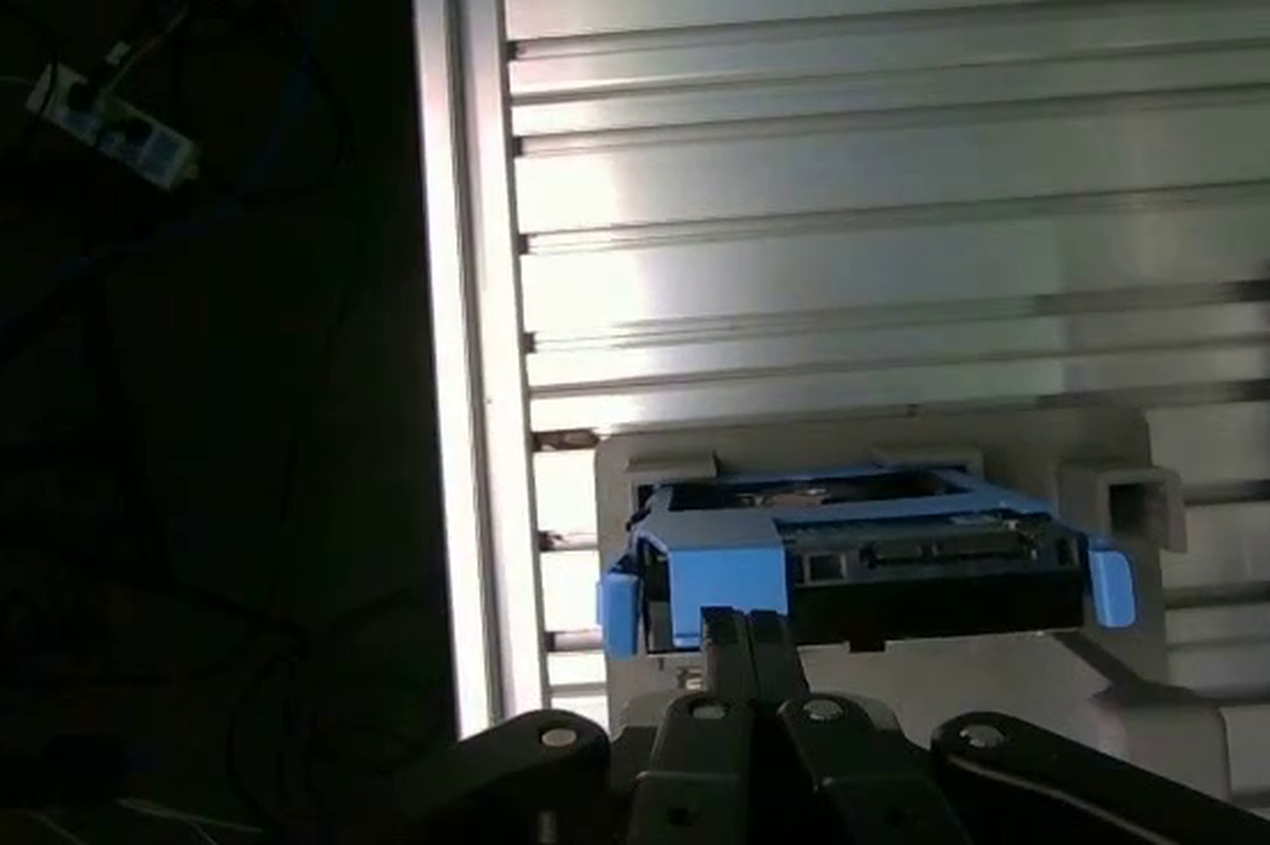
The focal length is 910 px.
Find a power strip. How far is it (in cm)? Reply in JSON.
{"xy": [109, 120], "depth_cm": 118.9}
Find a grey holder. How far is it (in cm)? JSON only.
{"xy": [1131, 501], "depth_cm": 32.9}
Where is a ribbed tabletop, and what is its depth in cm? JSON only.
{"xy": [869, 44], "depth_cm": 36.8}
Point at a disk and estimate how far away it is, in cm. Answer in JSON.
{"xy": [869, 552], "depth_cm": 20.7}
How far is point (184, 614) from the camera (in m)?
1.184
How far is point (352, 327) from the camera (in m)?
1.195
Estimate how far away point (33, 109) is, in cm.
119.2
